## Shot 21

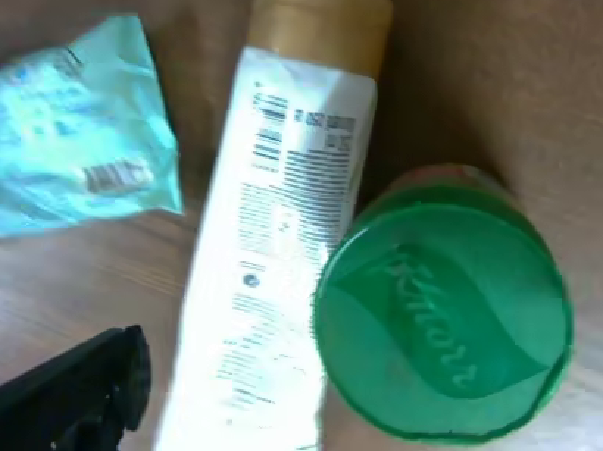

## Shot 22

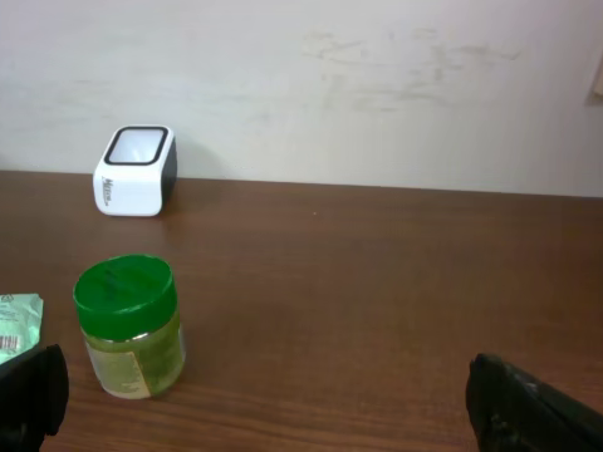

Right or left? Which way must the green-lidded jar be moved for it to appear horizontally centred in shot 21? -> Left
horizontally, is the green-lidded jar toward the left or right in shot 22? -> Left
